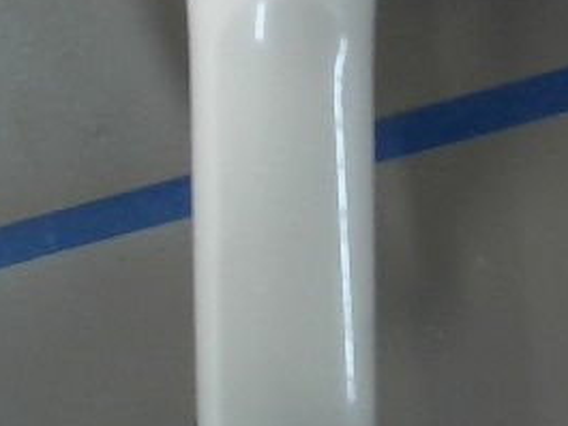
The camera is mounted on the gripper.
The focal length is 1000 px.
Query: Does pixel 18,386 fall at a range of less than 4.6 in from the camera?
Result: nope
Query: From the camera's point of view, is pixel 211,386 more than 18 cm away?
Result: nope
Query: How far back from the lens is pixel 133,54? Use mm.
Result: roughly 187 mm
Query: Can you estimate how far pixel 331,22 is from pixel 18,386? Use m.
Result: roughly 0.135 m
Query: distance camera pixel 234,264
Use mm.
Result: roughly 128 mm
